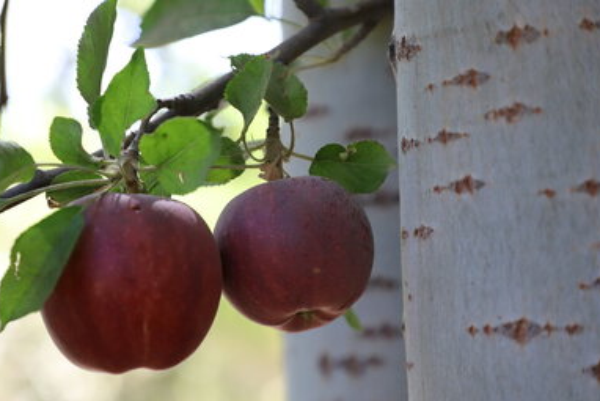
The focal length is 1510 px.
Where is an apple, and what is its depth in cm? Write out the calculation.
Pixel: (135, 285)
Edges: (85, 367), (184, 205)
Span in pixels = sqrt((184 - 85)**2 + (367 - 205)**2) = 190 px
True span ~ 8.3 cm
Depth = focal length * true span / span in pixels = 1510 * 8.3 / 190 = 66.0 cm
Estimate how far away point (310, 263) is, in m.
0.70
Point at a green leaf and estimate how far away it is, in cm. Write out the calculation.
Pixel: (38, 263)
Edges: (0, 327), (74, 206)
Span in pixels = sqrt((74 - 0)**2 + (327 - 206)**2) = 142 px
True span ~ 6.0 cm
Depth = focal length * true span / span in pixels = 1510 * 6.0 / 142 = 63.8 cm
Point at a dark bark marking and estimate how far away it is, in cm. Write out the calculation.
Pixel: (523, 331)
Edges: (467, 331), (581, 329)
Span in pixels = sqrt((581 - 467)**2 + (331 - 329)**2) = 114 px
True span ~ 4.8 cm
Depth = focal length * true span / span in pixels = 1510 * 4.8 / 114 = 63.6 cm
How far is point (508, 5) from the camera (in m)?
0.65
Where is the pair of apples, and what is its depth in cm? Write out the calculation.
Pixel: (190, 268)
Edges: (43, 309), (369, 233)
Span in pixels = sqrt((369 - 43)**2 + (309 - 233)**2) = 335 px
True span ~ 15.0 cm
Depth = focal length * true span / span in pixels = 1510 * 15.0 / 335 = 67.6 cm
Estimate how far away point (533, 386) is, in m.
0.63
